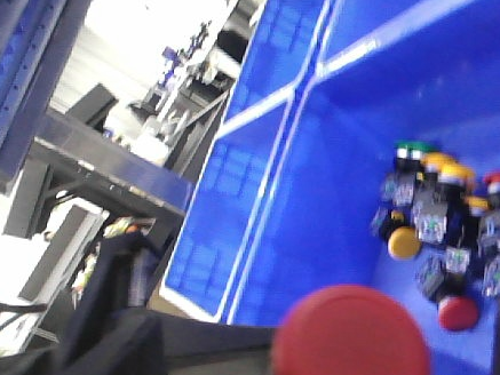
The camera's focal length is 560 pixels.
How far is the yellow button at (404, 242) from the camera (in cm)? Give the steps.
Real span ≈ 3.6 cm
Edge pixels: (404, 226), (404, 258)
Span in pixels = 258 - 226 = 32 px
Depth = focal length · real span / span in pixels = 560 · 3.6 / 32 = 63.0 cm
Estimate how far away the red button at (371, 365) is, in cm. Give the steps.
Real span ≈ 3.8 cm
Edge pixels: (272, 365), (429, 365)
Span in pixels = 429 - 272 = 157 px
Depth = focal length · real span / span in pixels = 560 · 3.8 / 157 = 13.6 cm
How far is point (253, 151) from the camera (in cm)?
104.8
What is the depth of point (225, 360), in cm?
23.1
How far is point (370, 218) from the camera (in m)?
0.702
